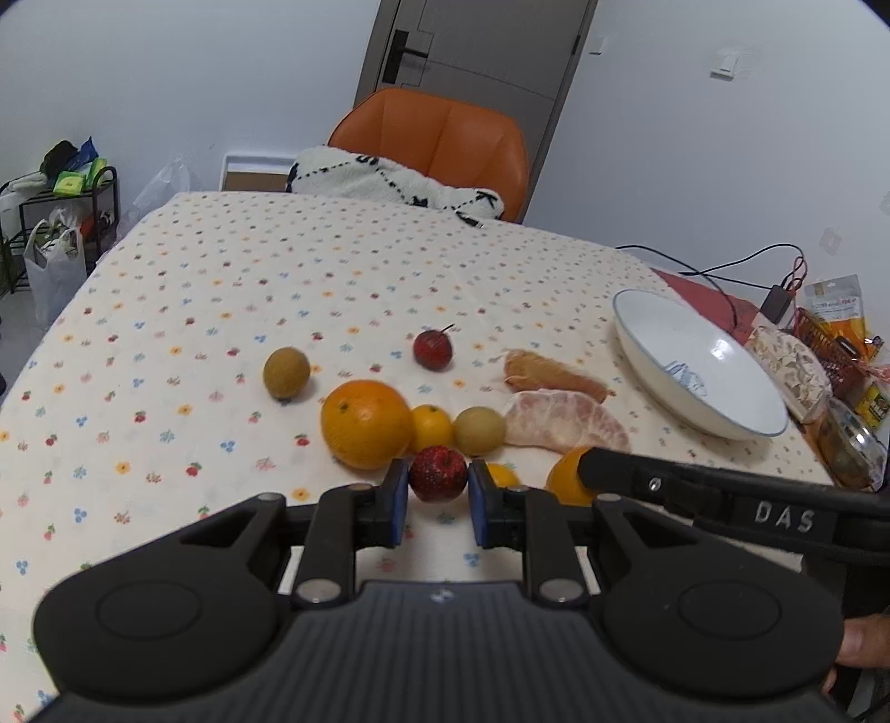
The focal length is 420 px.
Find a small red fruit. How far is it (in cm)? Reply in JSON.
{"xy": [438, 474], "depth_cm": 14.8}
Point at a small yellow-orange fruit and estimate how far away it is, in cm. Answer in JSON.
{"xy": [431, 427], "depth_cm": 20.0}
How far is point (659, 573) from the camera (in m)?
0.06
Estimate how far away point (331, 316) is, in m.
0.28
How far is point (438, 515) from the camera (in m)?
0.18
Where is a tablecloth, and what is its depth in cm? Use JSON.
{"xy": [223, 290], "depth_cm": 27.6}
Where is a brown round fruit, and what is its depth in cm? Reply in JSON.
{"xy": [479, 430], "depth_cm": 20.8}
